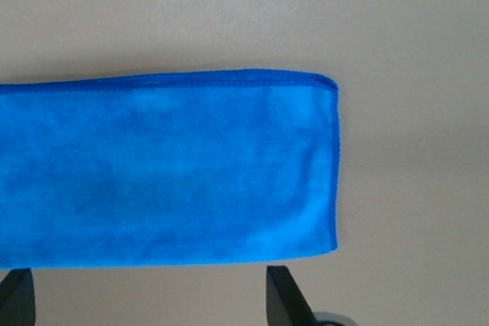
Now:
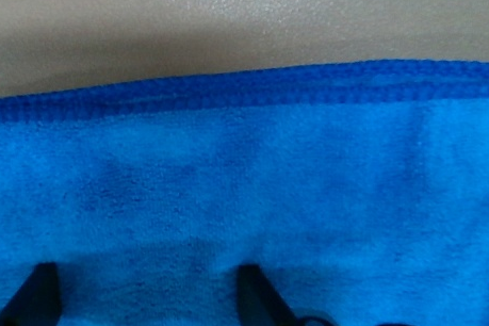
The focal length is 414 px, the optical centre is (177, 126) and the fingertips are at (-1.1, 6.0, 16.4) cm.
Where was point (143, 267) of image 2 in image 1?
[146, 160]
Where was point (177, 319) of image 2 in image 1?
[163, 186]
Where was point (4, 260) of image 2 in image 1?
[78, 156]
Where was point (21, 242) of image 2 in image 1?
[88, 147]
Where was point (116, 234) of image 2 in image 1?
[134, 143]
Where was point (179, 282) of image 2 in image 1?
[163, 168]
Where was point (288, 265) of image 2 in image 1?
[214, 160]
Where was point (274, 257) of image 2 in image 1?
[207, 156]
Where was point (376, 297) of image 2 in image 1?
[253, 175]
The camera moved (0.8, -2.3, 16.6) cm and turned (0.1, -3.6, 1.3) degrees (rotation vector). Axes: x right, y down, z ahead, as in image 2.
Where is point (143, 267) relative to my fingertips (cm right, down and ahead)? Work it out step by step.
Same point in image 1: (146, 160)
Lens distortion: small
Corrected for the turn = (146, 160) rotated by (-0.1, 3.6, -1.3) degrees = (173, 161)
Shift in y = 161 - 267 = -106 px
Pixels from centre = 161 - 126 = 35 px
Depth = (focal length · move down - pixels from centre · move ahead) / shift = (414 · (-2.3) - 35 · 16.6) / (-106) = (-952.2 - 581) / (-106) = -1533.2 / (-106) = 14.5 cm
Right of the camera = (x - centre x) · depth / focal length = (143 - 177) · 14.5 / 414 = -1.2 cm
Down from the camera = (y - centre y) · depth / focal length = (267 - 126) · 14.5 / 414 = 4.9 cm
Offset = (right, down, depth) - fingertips = (-1.2, 4.9, 14.5) - (-1.1, 6.0, 16.4) = (-0.1, -1.1, -1.9) cm
Between the fingers? maybe
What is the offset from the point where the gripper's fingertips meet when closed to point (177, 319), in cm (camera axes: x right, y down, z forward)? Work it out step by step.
Same point in image 1: (163, 186)
Lens distortion: small
Corrected for the turn = (163, 186) rotated by (-0.1, 3.6, -1.3) degrees = (190, 187)
Shift in y = 187 - 319 = -132 px
Pixels from centre = 187 - 126 = 61 px
Depth = (focal length · move down - pixels from centre · move ahead) / shift = (414 · (-2.3) - 61 · 16.6) / (-132) = (-952.2 - 1012.6) / (-132) = -1964.8 / (-132) = 14.9 cm
Right of the camera = (x - centre x) · depth / focal length = (177 - 177) · 14.9 / 414 = 0.0 cm
Down from the camera = (y - centre y) · depth / focal length = (319 - 126) · 14.9 / 414 = 6.9 cm
Offset = (right, down, depth) - fingertips = (0.0, 6.9, 14.9) - (-1.1, 6.0, 16.4) = (1.1, 0.9, -1.5) cm
Between the fingers? yes
